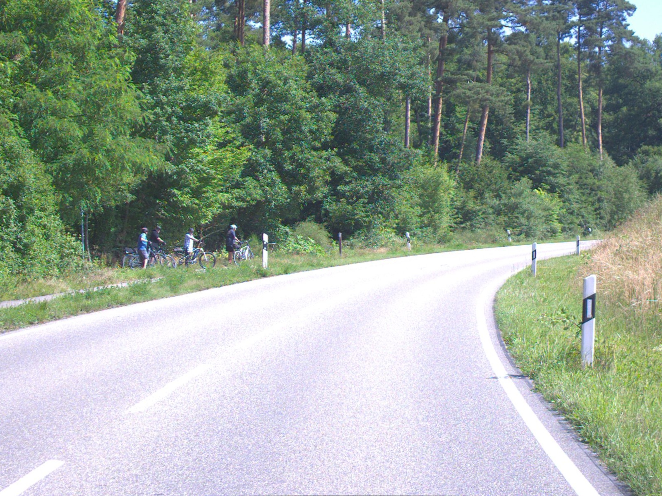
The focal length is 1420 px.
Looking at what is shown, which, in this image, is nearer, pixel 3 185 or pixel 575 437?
pixel 575 437

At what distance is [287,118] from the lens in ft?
236

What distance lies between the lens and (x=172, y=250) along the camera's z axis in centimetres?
5269

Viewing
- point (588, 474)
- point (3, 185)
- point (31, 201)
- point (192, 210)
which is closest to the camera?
point (588, 474)

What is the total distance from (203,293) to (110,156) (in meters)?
12.6

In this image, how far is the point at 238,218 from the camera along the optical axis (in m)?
65.7

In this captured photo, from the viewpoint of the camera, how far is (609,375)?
524 inches

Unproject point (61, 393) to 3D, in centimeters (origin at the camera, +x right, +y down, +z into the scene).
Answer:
(-231, 124, 1218)

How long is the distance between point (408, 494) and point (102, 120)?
34.9 metres

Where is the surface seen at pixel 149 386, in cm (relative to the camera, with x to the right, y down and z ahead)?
(-164, 125, 1283)

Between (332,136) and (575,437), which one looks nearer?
(575,437)

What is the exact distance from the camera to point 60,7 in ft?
137

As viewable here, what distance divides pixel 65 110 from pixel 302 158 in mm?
28988

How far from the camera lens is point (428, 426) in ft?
35.0

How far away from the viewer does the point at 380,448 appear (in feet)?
31.4

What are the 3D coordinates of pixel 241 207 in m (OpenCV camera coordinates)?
(-4.14, -1.87, 65.38)

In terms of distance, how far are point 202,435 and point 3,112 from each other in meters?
29.0

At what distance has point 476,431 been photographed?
1043 cm

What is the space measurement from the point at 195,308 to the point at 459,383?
1097cm

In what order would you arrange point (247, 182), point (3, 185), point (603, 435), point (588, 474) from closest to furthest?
point (588, 474) < point (603, 435) < point (3, 185) < point (247, 182)

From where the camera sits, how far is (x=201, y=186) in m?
58.9

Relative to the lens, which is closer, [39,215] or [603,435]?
[603,435]

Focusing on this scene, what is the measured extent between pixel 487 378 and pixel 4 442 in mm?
5745
